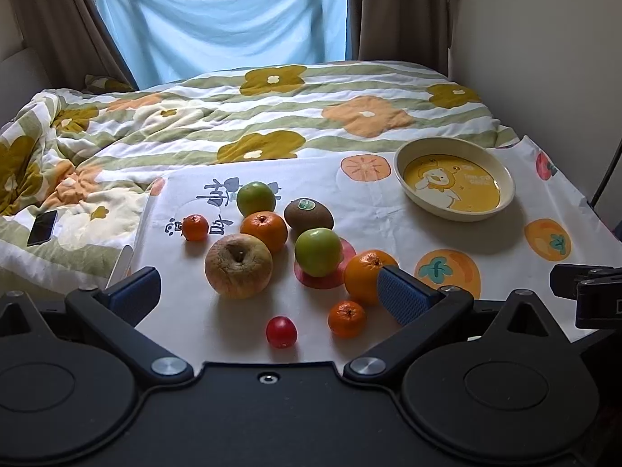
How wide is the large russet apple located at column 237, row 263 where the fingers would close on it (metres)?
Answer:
0.071 m
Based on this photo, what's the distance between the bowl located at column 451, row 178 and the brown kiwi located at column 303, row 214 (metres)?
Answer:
0.260 m
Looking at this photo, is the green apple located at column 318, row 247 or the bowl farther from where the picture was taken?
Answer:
the bowl
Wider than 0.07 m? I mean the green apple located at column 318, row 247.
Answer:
no
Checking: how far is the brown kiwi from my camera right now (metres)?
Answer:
0.419 m
